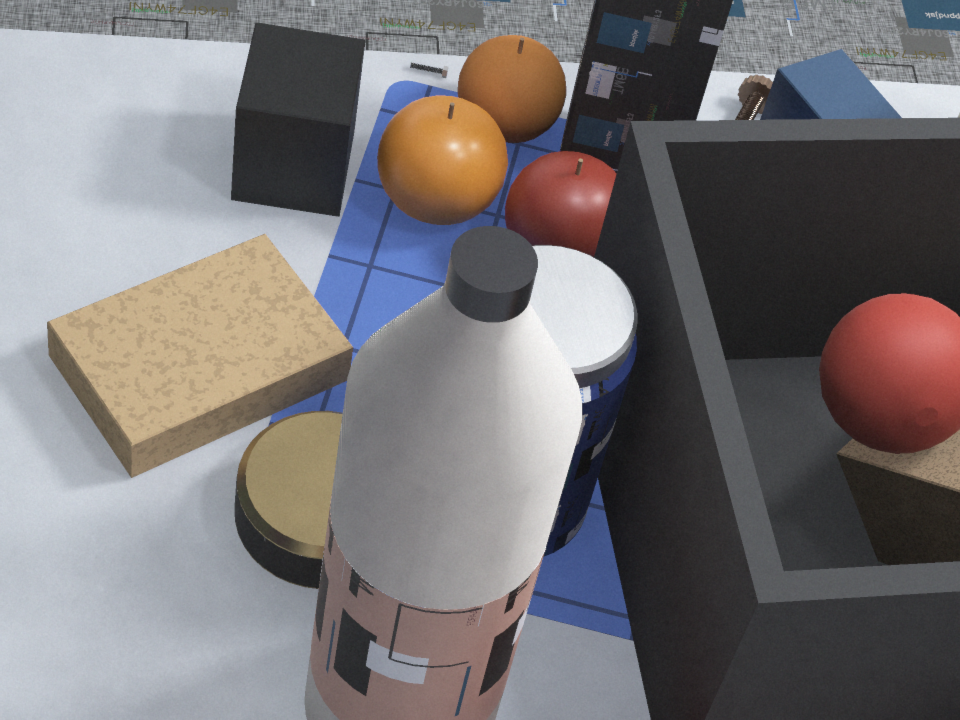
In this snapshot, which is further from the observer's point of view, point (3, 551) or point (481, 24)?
point (481, 24)

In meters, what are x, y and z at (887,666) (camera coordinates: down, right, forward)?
(0.128, 0.170, 0.842)

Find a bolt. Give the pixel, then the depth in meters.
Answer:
[431,69], 1.183 meters

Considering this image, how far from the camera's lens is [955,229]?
3.334ft

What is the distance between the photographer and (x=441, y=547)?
74.6cm

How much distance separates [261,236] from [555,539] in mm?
227

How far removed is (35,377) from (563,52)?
1.264m

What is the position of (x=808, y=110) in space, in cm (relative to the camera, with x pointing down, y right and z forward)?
(-13.8, 18.1, 111.7)

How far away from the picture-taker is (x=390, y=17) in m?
2.187

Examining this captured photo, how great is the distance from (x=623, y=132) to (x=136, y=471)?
31.9 cm

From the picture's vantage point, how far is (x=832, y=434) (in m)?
1.055

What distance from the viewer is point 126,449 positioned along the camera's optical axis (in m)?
0.970

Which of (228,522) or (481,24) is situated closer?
(228,522)

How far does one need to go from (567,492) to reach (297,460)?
0.130 m

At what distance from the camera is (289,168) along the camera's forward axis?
1.080 metres

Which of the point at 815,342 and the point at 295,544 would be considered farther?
the point at 815,342

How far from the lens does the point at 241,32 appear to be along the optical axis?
214.2cm

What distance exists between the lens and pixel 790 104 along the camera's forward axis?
1131mm

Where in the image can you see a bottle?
(442, 496)
